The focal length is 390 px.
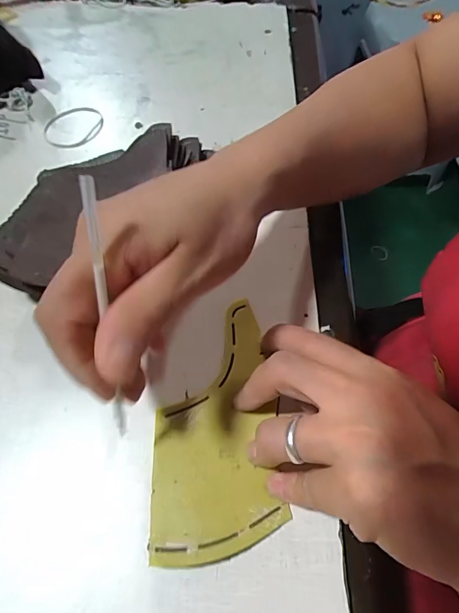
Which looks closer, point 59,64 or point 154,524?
point 154,524

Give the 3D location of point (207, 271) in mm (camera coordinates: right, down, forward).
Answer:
(-10, -15, 167)

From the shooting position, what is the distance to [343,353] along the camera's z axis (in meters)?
0.203

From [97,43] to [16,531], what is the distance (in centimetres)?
48.4

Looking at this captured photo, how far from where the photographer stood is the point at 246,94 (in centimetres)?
38.8

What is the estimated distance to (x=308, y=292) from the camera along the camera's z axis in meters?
0.278

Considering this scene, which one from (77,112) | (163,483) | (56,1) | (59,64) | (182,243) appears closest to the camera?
(182,243)

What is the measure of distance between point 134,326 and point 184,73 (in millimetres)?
359

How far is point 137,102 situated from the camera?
15.41 inches

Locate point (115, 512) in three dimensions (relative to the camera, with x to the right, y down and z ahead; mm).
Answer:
(-61, 111, 210)

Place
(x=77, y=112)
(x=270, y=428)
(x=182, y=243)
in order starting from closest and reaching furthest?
(x=182, y=243) → (x=270, y=428) → (x=77, y=112)

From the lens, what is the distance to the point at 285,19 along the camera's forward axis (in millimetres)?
470

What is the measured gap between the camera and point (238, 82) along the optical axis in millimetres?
400

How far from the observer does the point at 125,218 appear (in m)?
0.156

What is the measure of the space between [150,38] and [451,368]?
0.477 meters

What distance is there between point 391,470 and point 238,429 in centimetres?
9.7

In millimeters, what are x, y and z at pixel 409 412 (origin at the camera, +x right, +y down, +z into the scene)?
(79, 46, 170)

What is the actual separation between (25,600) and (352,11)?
2.672 m

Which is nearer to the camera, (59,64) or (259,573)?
(259,573)

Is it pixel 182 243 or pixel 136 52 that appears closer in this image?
pixel 182 243

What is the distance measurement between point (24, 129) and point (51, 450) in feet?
0.995

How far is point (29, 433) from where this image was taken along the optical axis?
0.228 meters

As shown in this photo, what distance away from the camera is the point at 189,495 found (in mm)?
210
